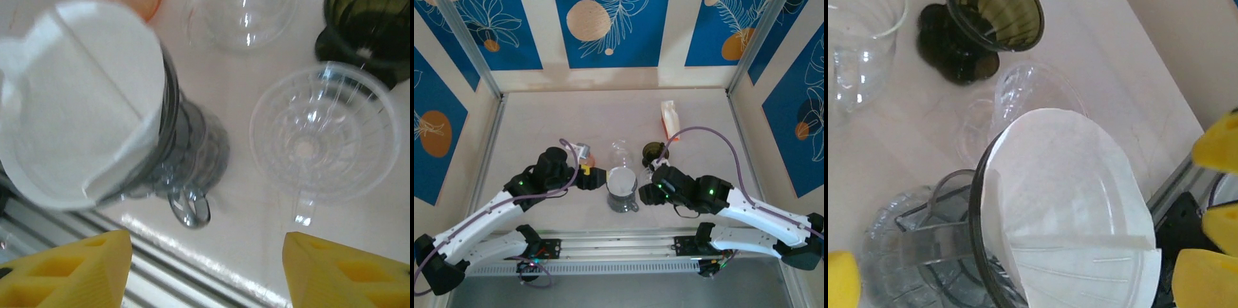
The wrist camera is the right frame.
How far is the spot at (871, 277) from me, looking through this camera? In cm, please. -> approx. 25.9cm
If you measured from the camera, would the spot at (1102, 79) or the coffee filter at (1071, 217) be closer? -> the coffee filter at (1071, 217)
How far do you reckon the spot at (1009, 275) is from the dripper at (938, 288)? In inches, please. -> approx. 3.1in
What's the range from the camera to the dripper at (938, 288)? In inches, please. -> approx. 8.1in
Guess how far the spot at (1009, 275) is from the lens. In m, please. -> approx. 0.146m
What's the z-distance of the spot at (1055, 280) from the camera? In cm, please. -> approx. 18.4cm
